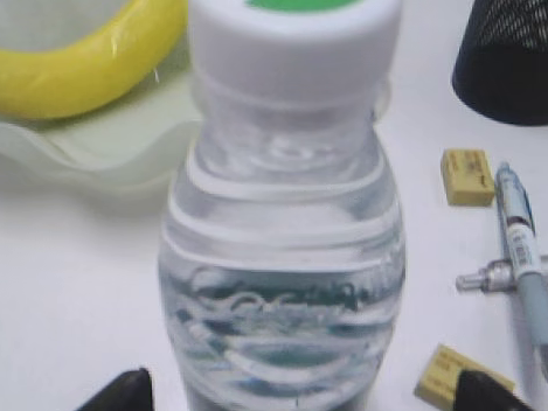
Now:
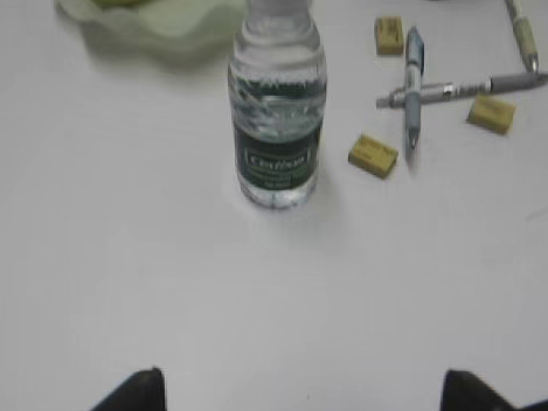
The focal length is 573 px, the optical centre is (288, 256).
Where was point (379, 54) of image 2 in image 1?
[453, 202]
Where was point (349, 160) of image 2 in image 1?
[419, 394]
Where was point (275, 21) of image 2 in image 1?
[276, 135]
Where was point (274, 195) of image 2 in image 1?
out of view
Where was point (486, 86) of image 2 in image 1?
out of view
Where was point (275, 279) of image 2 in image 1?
out of view
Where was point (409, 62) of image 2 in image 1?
[511, 219]
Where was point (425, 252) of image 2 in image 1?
out of view
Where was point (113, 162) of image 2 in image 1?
out of view
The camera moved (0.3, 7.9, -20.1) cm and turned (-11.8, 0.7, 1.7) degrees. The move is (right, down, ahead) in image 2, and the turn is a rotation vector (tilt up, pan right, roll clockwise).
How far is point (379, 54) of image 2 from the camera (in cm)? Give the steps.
Same point in image 1: (453, 202)
Lens distortion: small
Without the rotation = (453, 202) rotated by (11.8, -0.7, -1.7) degrees = (449, 74)
Parallax in x = 449 - 379 = 70 px
Pixels from centre = 449 - 288 = 161 px
Depth = (focal length * move right - pixels from centre * move ahead) / parallax = (573 * 0.3 - 161 * (-20.1)) / 70 = (171.9 - (-3236.1)) / 70 = 3408 / 70 = 48.7 cm
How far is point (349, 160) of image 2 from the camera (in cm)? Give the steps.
Same point in image 1: (419, 394)
Lens distortion: small
Without the rotation = (419, 394) rotated by (11.8, -0.7, -1.7) degrees = (410, 270)
Parallax in y = 270 - 160 = 110 px
Pixels from centre = 270 - 256 = 14 px
Depth = (focal length * move down - pixels from centre * move ahead) / parallax = (573 * 7.9 - 14 * (-20.1)) / 110 = (4526.7 - (-281.4)) / 110 = 4808.1 / 110 = 43.7 cm
